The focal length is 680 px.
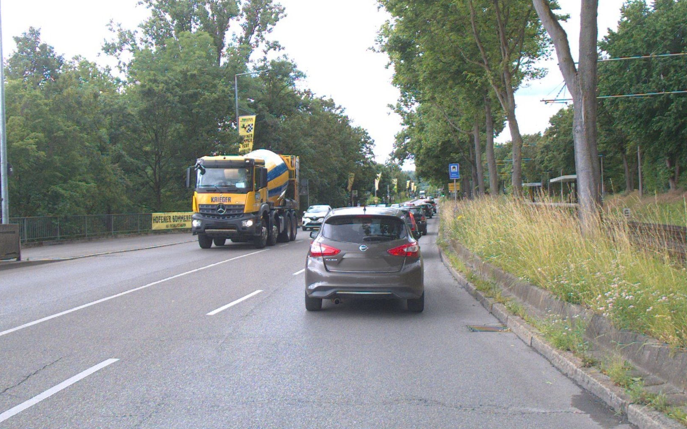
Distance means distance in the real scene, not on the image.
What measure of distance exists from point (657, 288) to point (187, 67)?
46800 millimetres

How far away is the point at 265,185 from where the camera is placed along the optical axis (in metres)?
24.6

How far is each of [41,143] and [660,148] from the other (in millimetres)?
38828

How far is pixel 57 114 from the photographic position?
124ft

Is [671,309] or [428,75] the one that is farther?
[428,75]

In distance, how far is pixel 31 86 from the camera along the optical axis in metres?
31.1

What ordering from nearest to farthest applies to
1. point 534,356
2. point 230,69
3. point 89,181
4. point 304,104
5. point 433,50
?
point 534,356 < point 433,50 < point 89,181 < point 230,69 < point 304,104

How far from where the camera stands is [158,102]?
4224 cm

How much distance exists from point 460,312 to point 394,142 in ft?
196

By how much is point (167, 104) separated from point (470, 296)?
35365 millimetres

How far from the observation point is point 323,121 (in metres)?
76.4

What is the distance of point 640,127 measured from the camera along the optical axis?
149 ft

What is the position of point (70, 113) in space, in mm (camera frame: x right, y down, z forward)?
(-15071, -5301, 37298)

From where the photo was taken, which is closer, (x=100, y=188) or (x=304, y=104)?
(x=100, y=188)

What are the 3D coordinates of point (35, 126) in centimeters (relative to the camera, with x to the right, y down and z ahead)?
(-1383, -377, 3030)

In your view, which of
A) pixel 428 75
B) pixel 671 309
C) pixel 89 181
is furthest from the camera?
pixel 89 181

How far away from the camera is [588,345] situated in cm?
623

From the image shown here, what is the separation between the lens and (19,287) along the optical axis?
13040 millimetres

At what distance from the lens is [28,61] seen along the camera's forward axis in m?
34.7

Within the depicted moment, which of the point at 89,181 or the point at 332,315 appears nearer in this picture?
the point at 332,315

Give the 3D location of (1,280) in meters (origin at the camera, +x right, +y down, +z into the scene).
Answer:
(-7.21, 1.33, 14.24)

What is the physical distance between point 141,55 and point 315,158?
22.0m

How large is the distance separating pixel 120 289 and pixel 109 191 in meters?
24.2
